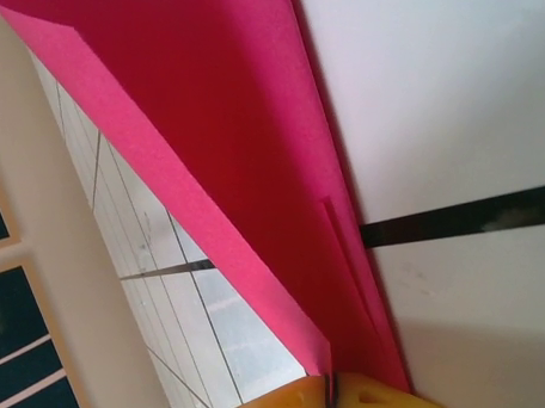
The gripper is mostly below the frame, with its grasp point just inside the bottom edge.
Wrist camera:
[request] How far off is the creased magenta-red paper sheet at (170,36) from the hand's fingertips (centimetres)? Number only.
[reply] 7.2
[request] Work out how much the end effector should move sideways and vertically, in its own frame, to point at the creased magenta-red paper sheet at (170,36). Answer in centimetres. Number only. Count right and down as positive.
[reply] -2.6, -6.6
